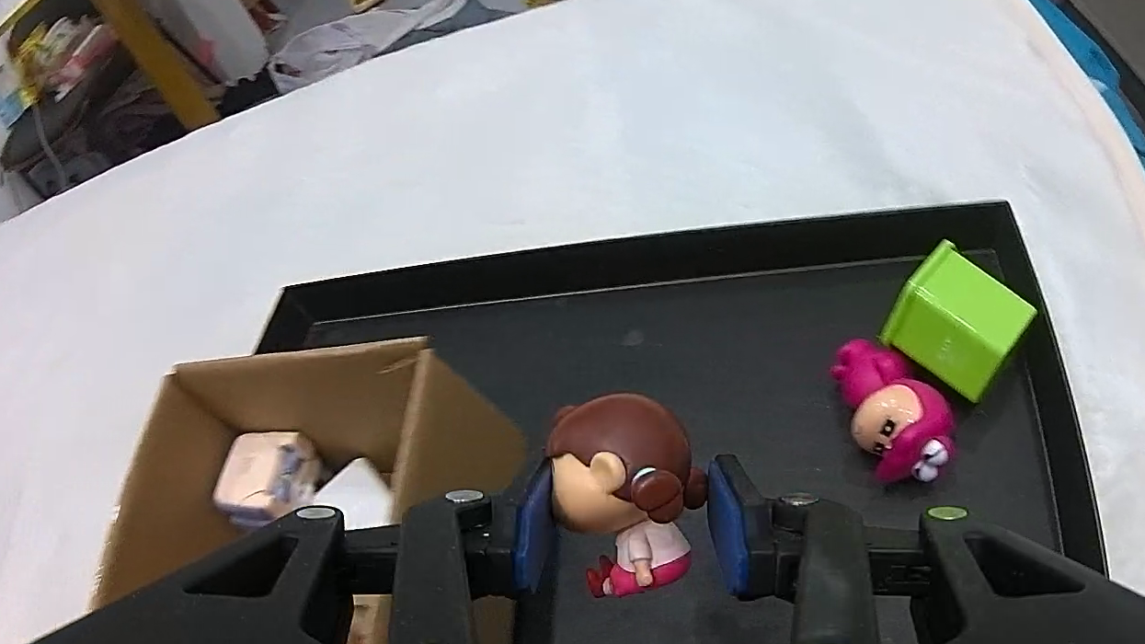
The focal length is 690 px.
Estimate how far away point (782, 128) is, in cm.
38.6
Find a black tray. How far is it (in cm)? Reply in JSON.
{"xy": [730, 324], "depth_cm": 31.6}
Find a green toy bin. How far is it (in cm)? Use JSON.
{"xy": [955, 320], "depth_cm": 24.0}
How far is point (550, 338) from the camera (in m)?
0.34
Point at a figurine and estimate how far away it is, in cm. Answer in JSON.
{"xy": [627, 477], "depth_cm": 12.2}
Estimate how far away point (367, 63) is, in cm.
57.2
